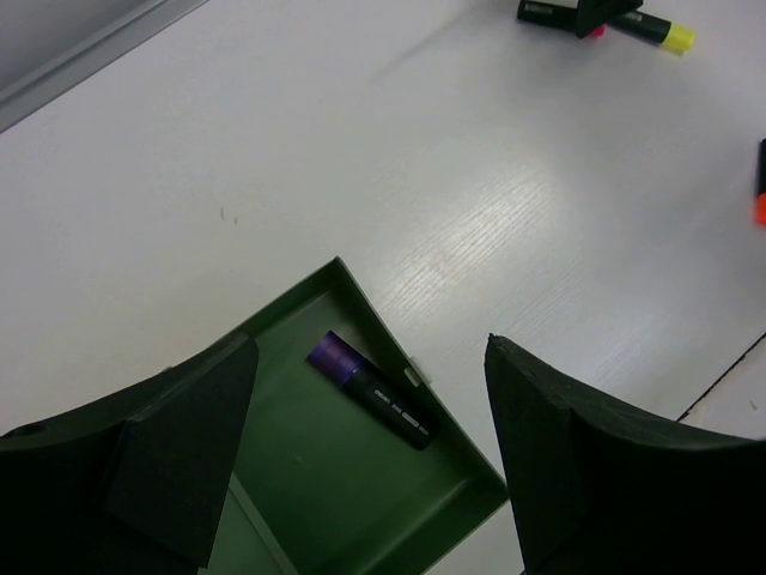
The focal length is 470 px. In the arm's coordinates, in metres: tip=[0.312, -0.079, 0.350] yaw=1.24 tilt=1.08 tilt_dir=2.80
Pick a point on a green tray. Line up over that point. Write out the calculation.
Green tray: at (333, 497)
Where the gripper would land: (371, 370)
Offset right in the image: about -0.026 m
Offset up in the image: about -0.086 m
Image right, in the arm's axes = (cos(yaw), sin(yaw)) = (cos(1.24), sin(1.24)) = (0.325, 0.946)
Image up, in the arm's axes = (-sin(yaw), cos(yaw)) = (-0.946, 0.325)
Move = offset right * image right + offset up * image up = -0.026 * (0.325, 0.946) + (-0.086) * (-0.946, 0.325) = (0.073, -0.053) m
Goal = tip + move = (0.312, -0.079) + (0.073, -0.053) = (0.385, -0.132) m
Distance to move = sqrt(0.073^2 + (-0.053)^2) = 0.090 m
Lined up before moving (within 0.02 m)? 0.090 >= 0.02, so no
